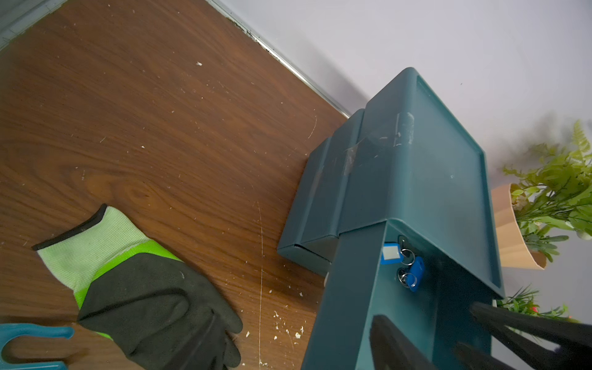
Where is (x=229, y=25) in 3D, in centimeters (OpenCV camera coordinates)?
(-13.5, -33.5, 42.3)

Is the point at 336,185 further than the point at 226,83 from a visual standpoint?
No

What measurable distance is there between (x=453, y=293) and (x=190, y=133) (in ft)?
1.395

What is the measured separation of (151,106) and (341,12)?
0.369m

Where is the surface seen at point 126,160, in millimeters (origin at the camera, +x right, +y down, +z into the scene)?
(-223, -50, 272)

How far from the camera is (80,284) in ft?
0.705

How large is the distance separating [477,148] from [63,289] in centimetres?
53.4

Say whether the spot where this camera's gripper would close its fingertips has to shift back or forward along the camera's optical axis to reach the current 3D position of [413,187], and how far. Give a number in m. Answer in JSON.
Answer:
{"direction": "forward", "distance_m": 0.091}

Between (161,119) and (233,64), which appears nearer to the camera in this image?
(161,119)

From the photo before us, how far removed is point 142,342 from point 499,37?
672 millimetres

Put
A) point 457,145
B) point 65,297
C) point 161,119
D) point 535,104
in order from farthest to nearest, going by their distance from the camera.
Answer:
point 535,104 → point 161,119 → point 457,145 → point 65,297

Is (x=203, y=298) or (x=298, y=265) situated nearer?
(x=203, y=298)

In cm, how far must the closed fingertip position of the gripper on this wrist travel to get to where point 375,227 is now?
10.5

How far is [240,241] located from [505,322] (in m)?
0.307

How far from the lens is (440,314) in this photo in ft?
0.868

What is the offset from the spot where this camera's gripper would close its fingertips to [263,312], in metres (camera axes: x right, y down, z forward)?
(-0.049, 0.105, 0.216)

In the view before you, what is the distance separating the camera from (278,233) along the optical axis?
1.171 feet

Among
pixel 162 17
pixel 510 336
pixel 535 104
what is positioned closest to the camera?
pixel 510 336

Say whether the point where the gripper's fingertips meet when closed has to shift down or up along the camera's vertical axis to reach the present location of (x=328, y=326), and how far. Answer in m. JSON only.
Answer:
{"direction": "down", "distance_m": 0.040}

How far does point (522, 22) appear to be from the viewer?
333mm

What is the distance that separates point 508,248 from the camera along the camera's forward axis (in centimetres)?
46.1

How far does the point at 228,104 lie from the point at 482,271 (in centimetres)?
42.4

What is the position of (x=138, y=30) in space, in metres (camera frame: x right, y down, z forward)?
(-0.247, -0.251, 0.325)

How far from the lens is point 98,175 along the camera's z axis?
25.3cm

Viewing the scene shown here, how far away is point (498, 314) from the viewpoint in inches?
7.37

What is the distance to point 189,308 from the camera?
0.850 feet

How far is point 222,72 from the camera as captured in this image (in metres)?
0.385
